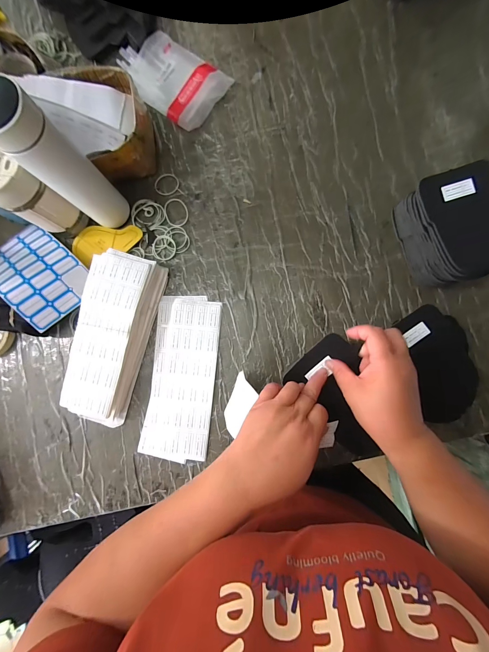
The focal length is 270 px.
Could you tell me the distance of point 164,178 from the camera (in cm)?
49.2

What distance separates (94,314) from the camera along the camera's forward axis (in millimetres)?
434

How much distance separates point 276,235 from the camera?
474 mm

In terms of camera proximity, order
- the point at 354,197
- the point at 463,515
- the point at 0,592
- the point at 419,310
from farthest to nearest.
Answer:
the point at 0,592 → the point at 354,197 → the point at 419,310 → the point at 463,515

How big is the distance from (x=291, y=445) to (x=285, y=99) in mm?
555

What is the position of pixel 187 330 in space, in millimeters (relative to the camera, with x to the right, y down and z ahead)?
(-97, 7, 467)

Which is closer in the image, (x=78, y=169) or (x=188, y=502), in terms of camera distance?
(x=188, y=502)

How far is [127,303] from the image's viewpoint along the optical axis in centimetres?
43.2

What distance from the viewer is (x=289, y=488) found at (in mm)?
263

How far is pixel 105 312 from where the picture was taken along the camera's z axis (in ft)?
1.421

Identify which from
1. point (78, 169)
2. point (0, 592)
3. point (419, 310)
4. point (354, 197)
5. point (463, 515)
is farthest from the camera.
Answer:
point (0, 592)

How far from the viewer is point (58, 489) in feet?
1.520

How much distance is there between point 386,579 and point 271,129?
60.1cm

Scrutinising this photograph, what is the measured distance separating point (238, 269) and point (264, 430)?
0.930 ft

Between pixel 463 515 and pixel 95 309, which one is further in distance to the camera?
pixel 95 309

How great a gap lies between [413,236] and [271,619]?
1.544ft

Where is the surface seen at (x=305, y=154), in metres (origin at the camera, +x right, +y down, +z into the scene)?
(0.106, -0.297, 0.476)

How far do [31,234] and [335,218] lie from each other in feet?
1.744

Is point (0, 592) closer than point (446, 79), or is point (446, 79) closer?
point (446, 79)

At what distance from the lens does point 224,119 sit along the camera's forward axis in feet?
1.603

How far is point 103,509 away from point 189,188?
0.568 meters

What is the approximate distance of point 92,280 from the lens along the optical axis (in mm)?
445

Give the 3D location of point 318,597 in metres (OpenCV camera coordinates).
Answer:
(0.052, 0.190, 0.191)
